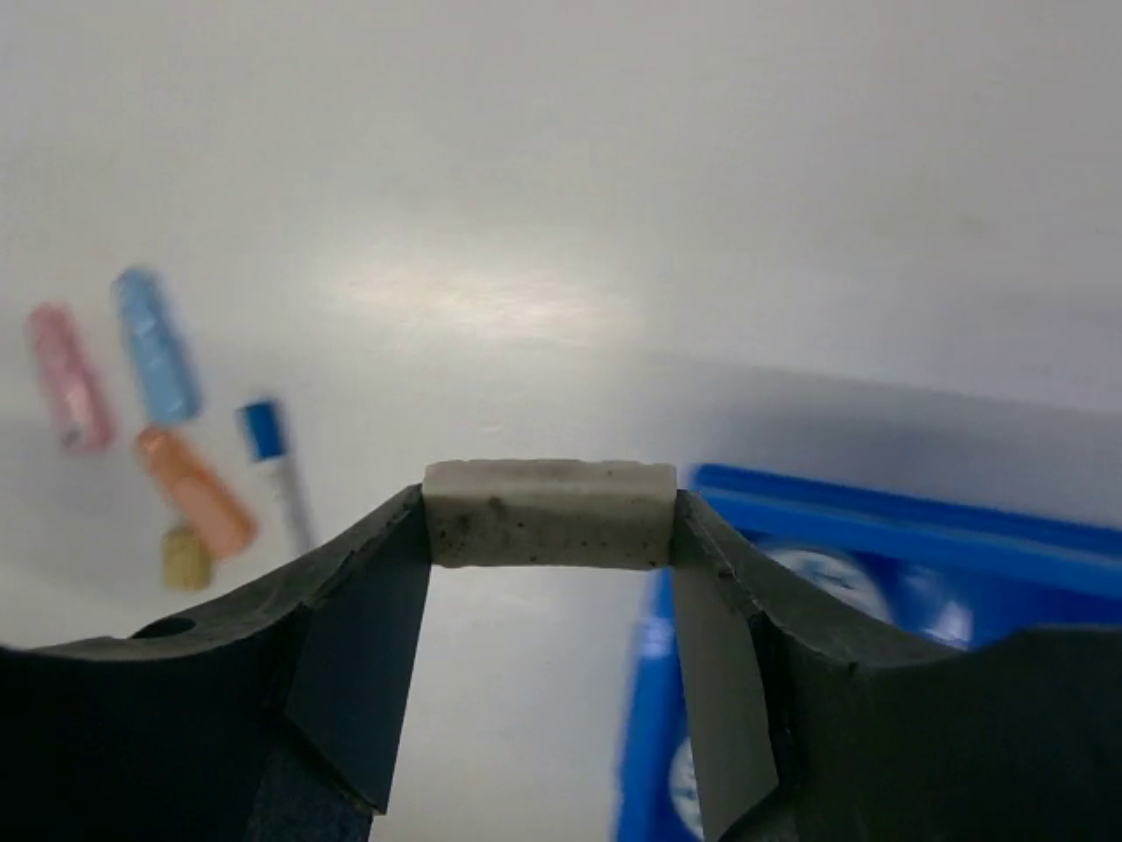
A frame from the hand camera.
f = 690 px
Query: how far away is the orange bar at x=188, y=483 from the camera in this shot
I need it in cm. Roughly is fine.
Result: 38 cm.
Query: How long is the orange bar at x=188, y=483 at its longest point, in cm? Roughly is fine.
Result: 9 cm.
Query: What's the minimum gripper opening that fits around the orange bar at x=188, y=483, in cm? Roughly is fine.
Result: 3 cm.
